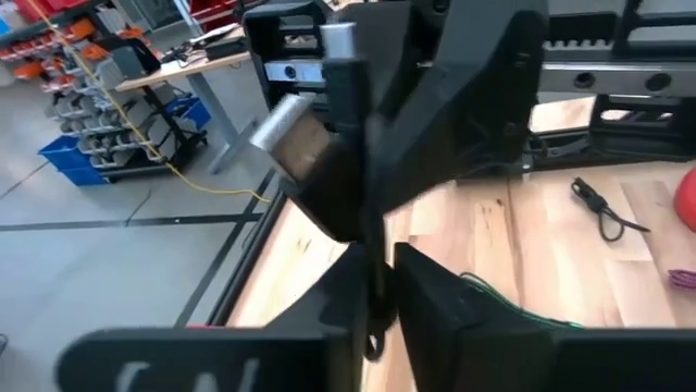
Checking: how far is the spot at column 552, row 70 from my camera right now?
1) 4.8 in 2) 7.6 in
1)
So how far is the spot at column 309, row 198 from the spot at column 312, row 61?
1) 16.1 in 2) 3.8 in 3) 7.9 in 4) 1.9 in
2)
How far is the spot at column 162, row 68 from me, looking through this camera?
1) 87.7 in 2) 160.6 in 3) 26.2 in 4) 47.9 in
1)
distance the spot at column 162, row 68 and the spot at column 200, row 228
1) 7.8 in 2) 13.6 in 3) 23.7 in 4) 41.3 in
4)
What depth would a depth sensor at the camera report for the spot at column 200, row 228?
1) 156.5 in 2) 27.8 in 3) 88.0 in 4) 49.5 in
3)
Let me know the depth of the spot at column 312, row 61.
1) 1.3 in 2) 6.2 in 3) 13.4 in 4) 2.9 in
2)
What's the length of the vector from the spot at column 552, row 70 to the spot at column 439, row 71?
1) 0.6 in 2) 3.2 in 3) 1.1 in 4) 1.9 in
4)
